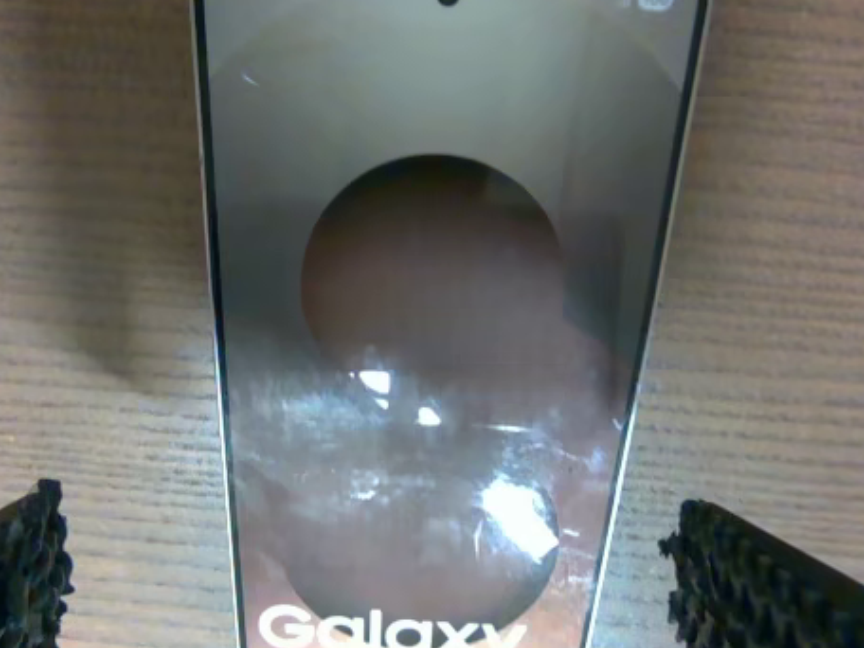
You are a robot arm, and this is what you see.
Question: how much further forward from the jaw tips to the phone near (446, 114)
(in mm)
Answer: Roughly 30 millimetres.

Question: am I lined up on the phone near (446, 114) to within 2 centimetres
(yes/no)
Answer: No.

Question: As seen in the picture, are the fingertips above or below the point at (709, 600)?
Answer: Above.

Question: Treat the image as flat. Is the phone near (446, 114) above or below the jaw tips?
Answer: Above.

